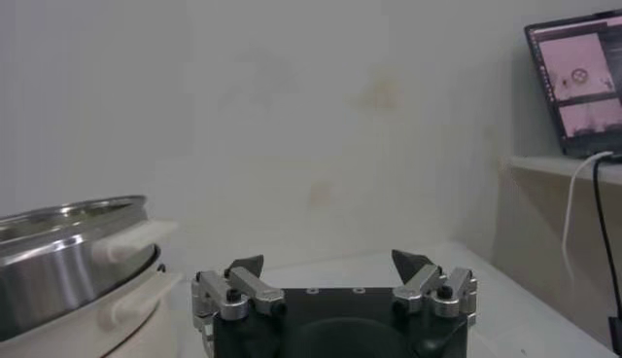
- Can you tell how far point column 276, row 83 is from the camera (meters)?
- 0.633 meters
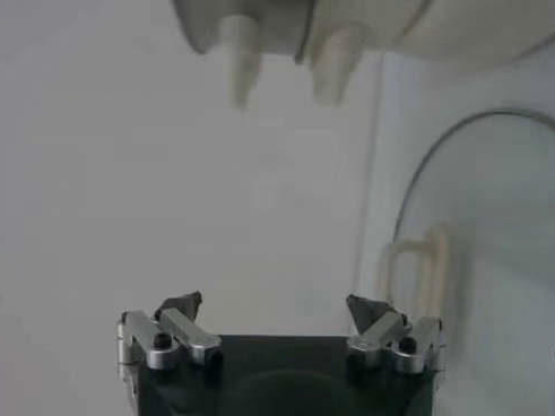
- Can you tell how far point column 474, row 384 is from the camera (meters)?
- 0.277 meters
